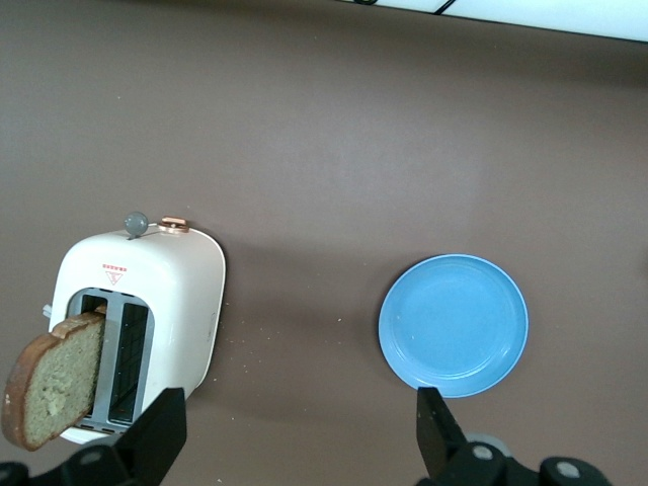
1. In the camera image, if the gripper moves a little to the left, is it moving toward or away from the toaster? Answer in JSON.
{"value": "toward"}
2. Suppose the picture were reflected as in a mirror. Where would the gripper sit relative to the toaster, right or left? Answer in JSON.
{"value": "left"}
